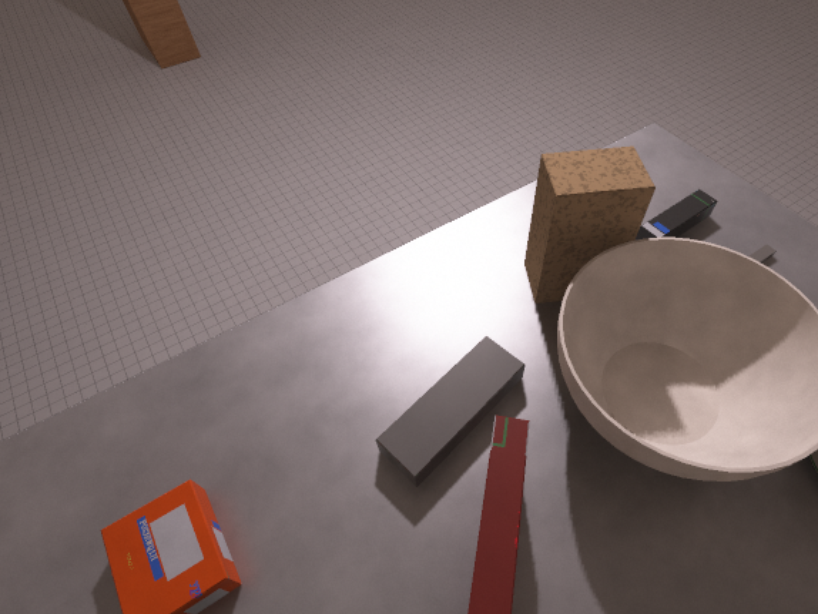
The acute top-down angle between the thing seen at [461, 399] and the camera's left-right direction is 44 degrees.
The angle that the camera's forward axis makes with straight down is 37 degrees.
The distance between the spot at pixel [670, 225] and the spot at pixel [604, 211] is 13.9 cm.
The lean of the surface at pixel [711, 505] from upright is 90 degrees.
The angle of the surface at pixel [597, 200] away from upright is 1 degree.
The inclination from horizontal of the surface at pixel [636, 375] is 0 degrees.
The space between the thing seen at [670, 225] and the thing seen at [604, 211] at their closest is 4.3 cm.
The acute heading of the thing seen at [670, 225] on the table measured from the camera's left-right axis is 34 degrees.
